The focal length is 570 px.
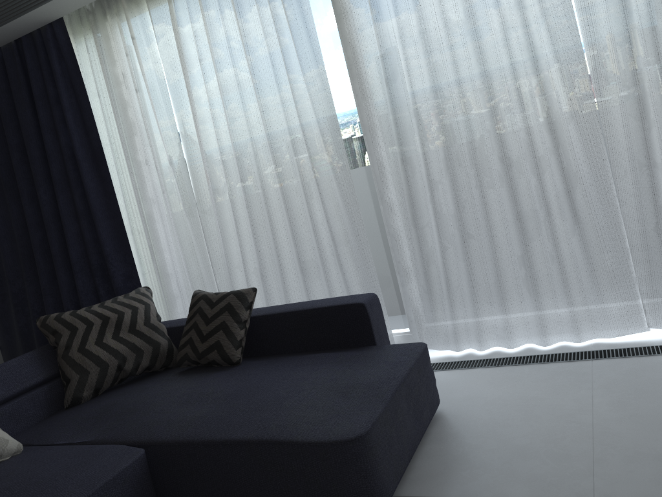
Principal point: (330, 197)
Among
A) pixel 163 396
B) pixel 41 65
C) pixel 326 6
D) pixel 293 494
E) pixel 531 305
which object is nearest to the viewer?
pixel 293 494

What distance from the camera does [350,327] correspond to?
2.64 m

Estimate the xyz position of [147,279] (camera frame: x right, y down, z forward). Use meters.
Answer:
(-1.28, 0.57, 3.97)

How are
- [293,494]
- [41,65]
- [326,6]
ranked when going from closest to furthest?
[293,494]
[326,6]
[41,65]

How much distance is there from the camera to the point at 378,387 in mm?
2080

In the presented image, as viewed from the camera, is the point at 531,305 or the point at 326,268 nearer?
the point at 531,305

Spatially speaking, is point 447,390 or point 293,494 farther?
point 447,390

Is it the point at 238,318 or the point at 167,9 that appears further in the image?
the point at 167,9

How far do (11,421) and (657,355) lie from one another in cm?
285

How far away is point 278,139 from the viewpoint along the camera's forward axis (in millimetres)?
3402

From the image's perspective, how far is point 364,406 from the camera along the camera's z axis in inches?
77.3

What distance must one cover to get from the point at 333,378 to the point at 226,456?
0.50 m

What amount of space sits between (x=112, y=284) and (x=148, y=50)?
1665 mm

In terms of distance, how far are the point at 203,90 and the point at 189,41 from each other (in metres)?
0.31

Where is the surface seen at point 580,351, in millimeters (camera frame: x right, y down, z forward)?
(1189, 732, 2725)

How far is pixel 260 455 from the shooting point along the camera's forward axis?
1.89m

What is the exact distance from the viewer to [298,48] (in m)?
3.25

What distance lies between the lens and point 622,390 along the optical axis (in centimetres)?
225

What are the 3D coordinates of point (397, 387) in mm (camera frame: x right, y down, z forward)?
(240, 685, 2064)

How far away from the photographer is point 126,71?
12.5ft

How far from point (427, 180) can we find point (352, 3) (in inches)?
40.3

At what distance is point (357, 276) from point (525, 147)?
118 centimetres

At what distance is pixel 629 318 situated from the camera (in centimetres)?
270
